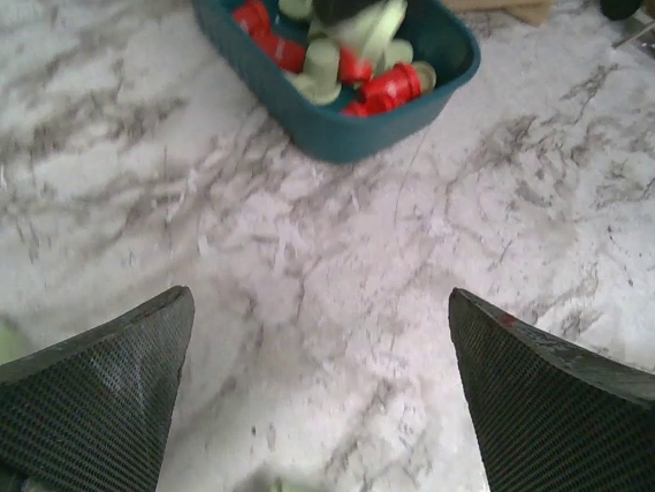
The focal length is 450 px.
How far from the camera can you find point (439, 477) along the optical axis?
261 mm

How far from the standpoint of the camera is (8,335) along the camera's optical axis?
24.2 cm

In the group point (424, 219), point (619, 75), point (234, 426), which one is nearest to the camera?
point (234, 426)

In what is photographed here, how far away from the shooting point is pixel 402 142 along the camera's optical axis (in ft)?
1.22

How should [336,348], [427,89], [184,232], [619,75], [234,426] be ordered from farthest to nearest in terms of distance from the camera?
1. [619,75]
2. [427,89]
3. [184,232]
4. [336,348]
5. [234,426]

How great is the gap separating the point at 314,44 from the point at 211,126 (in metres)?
0.10

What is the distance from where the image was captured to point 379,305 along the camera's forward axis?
0.30 metres

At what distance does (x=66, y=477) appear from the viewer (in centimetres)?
7.8

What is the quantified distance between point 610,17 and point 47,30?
0.57 meters

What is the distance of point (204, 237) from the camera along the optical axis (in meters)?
0.31

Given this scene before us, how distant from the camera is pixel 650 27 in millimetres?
449

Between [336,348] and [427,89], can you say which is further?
[427,89]

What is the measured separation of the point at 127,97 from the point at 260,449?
10.99 inches

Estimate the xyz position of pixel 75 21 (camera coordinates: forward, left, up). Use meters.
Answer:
(0.380, 0.216, 0.193)

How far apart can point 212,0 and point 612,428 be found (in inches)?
13.76

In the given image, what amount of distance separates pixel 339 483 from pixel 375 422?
40 mm

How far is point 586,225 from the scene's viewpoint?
1.192 ft

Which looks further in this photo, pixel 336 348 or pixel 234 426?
pixel 336 348

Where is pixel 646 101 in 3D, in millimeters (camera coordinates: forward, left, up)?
(446, -318, 144)

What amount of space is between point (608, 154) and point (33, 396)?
1.512 ft

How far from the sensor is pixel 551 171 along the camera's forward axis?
1.259 feet

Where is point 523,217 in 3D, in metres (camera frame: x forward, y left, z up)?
(0.357, -0.155, 0.023)

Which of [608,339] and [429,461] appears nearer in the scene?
[429,461]
